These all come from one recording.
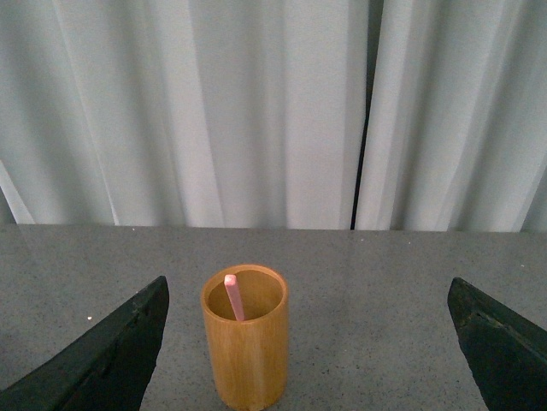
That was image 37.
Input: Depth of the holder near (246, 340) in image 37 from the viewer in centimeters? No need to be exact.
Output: 29
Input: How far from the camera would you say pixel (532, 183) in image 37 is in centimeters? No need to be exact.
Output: 57
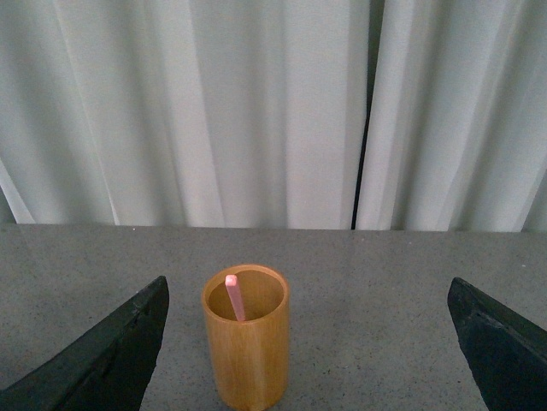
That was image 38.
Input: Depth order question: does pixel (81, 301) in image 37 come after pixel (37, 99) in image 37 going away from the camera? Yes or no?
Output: No.
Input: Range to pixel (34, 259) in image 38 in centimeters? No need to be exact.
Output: 57
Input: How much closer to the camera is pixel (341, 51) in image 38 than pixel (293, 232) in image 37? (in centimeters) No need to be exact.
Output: 16
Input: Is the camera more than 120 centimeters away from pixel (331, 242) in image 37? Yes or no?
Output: No.
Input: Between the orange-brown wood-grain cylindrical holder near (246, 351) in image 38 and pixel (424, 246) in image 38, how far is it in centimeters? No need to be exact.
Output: 41
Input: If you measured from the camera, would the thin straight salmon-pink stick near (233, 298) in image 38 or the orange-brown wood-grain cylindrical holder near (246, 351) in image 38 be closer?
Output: thin straight salmon-pink stick
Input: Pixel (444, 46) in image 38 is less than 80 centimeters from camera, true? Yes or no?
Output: Yes.
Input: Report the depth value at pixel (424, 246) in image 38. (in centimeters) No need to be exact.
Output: 59
